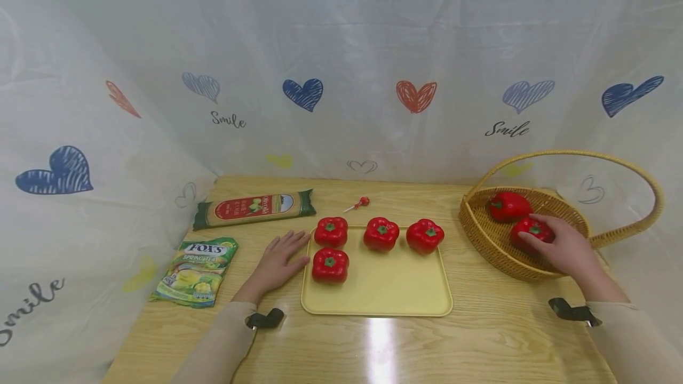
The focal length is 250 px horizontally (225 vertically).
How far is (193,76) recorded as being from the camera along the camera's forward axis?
0.471 meters

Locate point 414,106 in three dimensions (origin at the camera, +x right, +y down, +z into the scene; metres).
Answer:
(0.136, -0.185, 0.480)

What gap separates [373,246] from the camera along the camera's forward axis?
538 millimetres

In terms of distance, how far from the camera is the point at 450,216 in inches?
26.17

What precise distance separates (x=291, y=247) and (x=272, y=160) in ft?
0.918

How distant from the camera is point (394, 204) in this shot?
685 millimetres

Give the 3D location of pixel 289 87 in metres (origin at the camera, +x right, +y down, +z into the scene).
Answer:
(-0.104, -0.219, 0.468)

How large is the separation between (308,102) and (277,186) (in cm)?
31.4

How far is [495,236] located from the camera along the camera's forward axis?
24.06 inches

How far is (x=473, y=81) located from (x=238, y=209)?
1.951 feet

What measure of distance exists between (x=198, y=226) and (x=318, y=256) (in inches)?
13.34

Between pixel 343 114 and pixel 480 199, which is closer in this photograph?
pixel 343 114

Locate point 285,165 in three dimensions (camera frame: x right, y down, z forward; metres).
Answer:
(-0.164, -0.084, 0.694)

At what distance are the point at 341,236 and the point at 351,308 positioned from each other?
0.158m

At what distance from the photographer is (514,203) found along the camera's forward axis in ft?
1.955

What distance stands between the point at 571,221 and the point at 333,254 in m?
0.581

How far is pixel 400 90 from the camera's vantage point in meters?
0.458

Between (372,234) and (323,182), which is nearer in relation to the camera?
(372,234)

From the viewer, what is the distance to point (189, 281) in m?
0.505

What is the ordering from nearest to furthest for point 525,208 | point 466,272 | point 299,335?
point 299,335 → point 466,272 → point 525,208

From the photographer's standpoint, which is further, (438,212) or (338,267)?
(438,212)

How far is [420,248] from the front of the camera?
535 millimetres

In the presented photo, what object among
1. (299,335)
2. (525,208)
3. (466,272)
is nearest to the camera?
(299,335)
